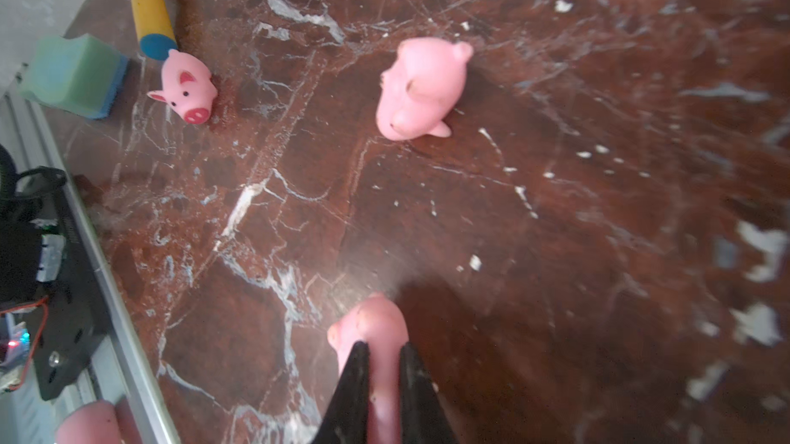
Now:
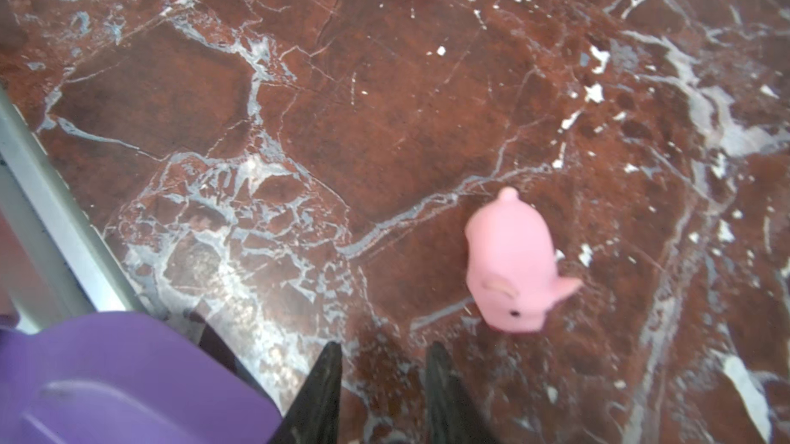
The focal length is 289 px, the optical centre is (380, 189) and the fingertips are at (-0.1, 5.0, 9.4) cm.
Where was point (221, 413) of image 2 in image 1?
out of view
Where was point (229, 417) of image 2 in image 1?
out of view
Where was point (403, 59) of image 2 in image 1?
[429, 282]
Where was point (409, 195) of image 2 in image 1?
out of view
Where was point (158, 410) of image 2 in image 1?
out of view
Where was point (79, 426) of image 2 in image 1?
out of view
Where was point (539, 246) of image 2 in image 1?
out of view
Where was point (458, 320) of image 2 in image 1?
out of view
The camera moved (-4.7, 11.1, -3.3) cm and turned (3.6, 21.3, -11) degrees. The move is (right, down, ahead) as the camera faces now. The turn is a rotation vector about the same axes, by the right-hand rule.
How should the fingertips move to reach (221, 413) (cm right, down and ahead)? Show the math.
In image 1: out of view, so can't triangulate
Depth by eye ~ 9.9 cm
Right of the camera ~ -5.5 cm
Down from the camera ~ 7.2 cm
From the fingertips = (right, down, depth) - fingertips = (-5.5, 7.2, 9.9) - (-0.1, 5.0, 9.4) = (-5.4, 2.2, 0.5) cm
Between the fingers? no
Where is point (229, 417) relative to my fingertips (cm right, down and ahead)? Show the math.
In image 1: out of view, so can't triangulate
Depth by eye ~ 10.0 cm
Right of the camera ~ -5.2 cm
Down from the camera ~ 7.4 cm
From the fingertips = (right, down, depth) - fingertips = (-5.2, 7.4, 10.0) - (-0.1, 5.0, 9.4) = (-5.1, 2.4, 0.6) cm
Between the fingers? no
